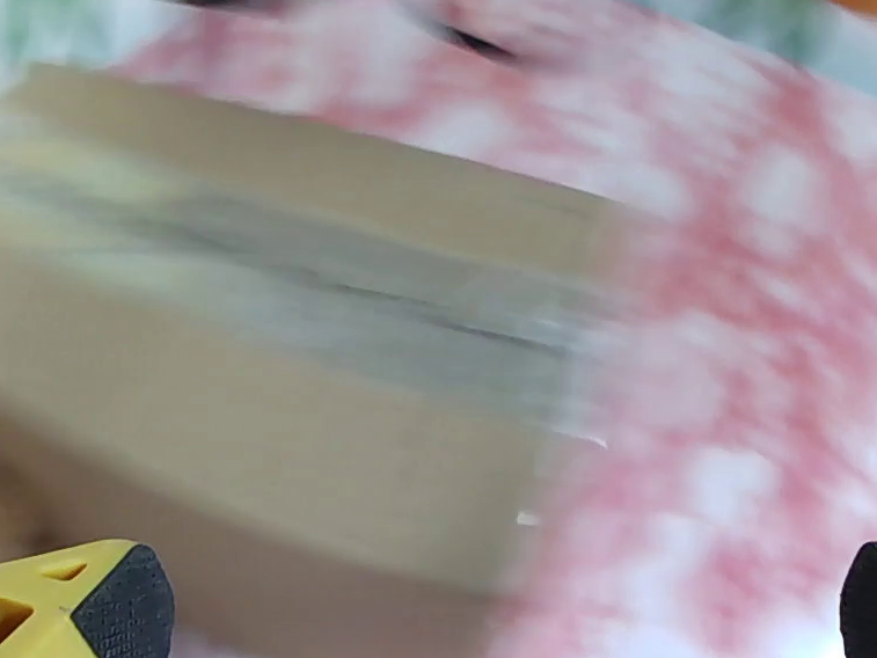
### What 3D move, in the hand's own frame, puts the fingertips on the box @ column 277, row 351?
left by 45 millimeters, down by 30 millimeters, forward by 87 millimeters

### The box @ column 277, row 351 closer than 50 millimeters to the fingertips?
no

